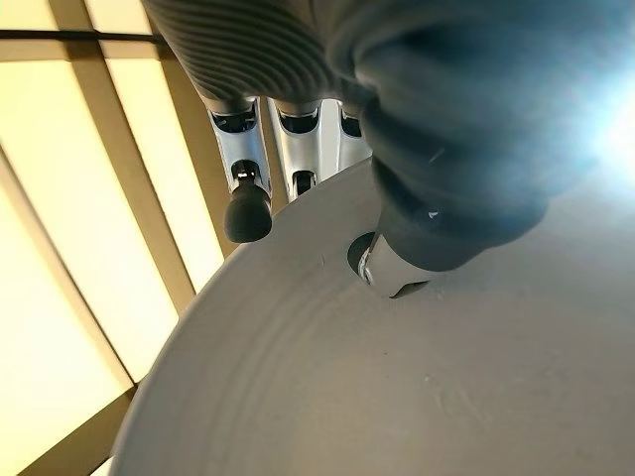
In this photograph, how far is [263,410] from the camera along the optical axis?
0.114 meters

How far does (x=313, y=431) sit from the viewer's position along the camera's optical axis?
4.45 inches

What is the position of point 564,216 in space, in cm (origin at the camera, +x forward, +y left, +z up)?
(10.4, -8.0, 1.3)

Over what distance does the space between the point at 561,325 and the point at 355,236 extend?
0.246 feet

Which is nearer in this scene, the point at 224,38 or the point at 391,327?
the point at 224,38

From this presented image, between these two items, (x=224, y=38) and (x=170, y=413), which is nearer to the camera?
(x=224, y=38)

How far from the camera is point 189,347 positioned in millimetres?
111

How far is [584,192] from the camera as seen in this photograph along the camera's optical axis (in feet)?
0.319

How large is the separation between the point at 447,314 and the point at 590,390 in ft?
0.158

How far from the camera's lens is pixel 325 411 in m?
0.115

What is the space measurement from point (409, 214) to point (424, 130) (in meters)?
0.023

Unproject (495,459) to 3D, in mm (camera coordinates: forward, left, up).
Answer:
(101, -56, -66)

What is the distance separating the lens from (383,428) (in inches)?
4.36

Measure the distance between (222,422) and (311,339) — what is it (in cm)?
4.2

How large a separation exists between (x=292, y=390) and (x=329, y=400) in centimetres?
1.5

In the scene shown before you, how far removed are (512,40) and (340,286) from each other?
0.092 metres

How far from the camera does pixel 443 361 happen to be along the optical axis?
11.2 centimetres

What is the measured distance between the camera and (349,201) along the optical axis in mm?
119

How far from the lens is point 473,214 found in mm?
69

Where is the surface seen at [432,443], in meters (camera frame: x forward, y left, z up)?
(0.107, -0.037, -0.065)

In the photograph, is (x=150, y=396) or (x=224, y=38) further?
(x=150, y=396)
